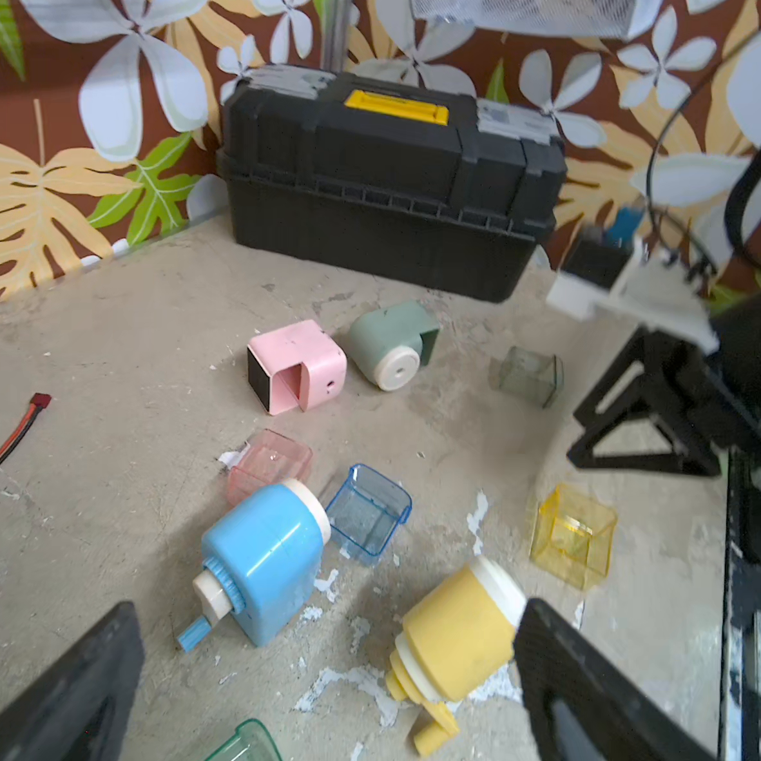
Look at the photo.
[request] Left or right of the gripper: the blue sharpener at x=264, y=556?
[reply] From what I can see, left.
[request] Would the blue sharpener at x=264, y=556 remain out ahead of the end effector after it moves 200 mm forward? Write 1 for yes and 0 for no.
[reply] 0
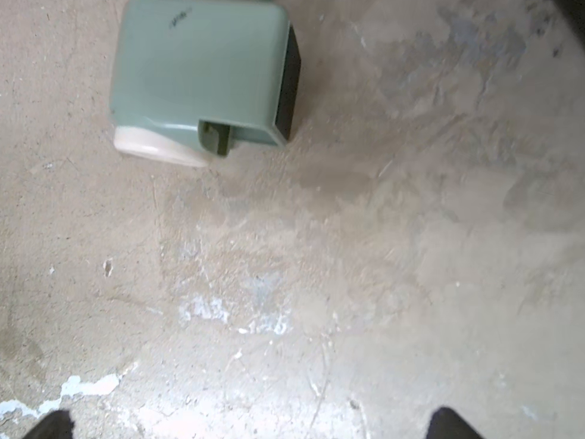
[request] Left or right of the gripper: the green pencil sharpener?
[reply] From what I can see, left.
[request] Would the green pencil sharpener remain out ahead of the end effector after it moves 60 mm forward? Write 1 for yes and 0 for no.
[reply] 1
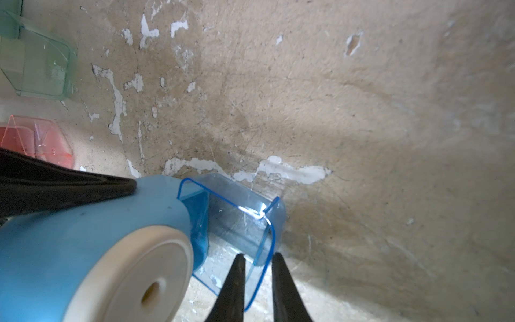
[request] Left or right of the gripper: the green tray at x=42, y=63?
[reply] From what I can see, left.
[request] Would the green tray at x=42, y=63 remain out ahead of the end effector after it moves 300 mm forward? Write 1 for yes and 0 for no.
[reply] 0
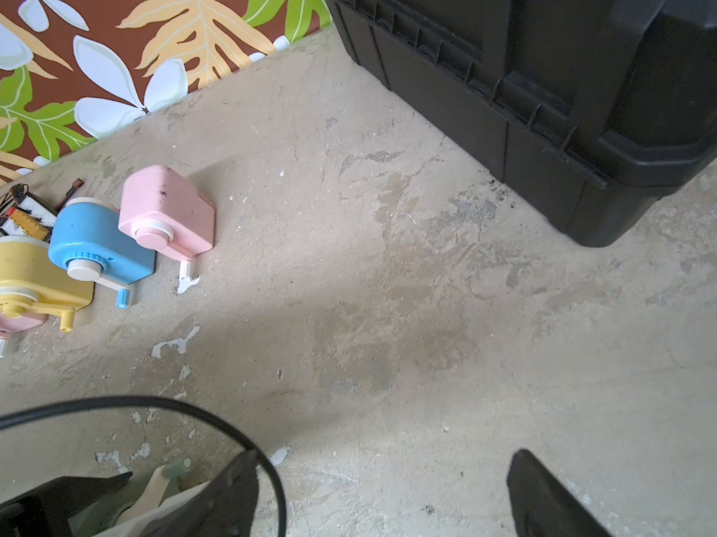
[request] Left or right of the gripper: the green sharpener at x=172, y=471?
[reply] From what I can see, left.
[request] Would the green sharpener at x=172, y=471 remain out ahead of the end effector after it moves 200 mm forward? Write 1 for yes and 0 for no.
[reply] 0
